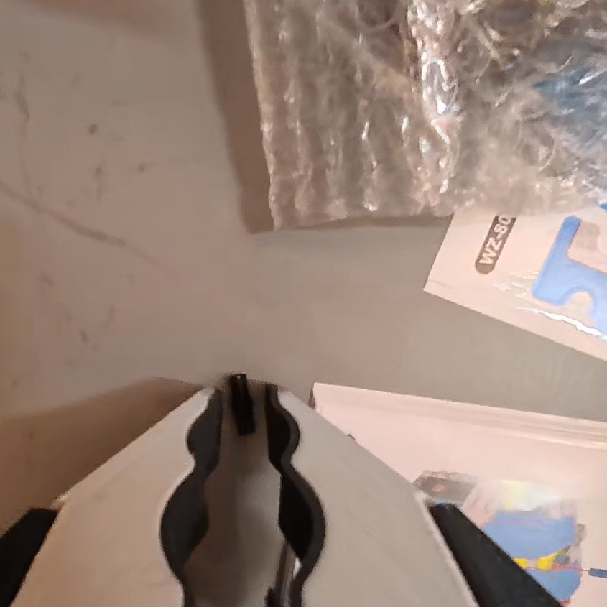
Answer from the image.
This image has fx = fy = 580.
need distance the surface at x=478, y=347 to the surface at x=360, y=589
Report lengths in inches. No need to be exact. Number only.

4

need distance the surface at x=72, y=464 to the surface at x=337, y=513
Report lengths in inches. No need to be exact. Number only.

4

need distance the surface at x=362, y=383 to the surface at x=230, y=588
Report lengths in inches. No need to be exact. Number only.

3

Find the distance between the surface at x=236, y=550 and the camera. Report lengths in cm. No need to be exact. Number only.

15

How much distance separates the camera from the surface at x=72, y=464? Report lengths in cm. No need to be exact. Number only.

15

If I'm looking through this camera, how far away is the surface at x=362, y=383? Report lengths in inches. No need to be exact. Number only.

6

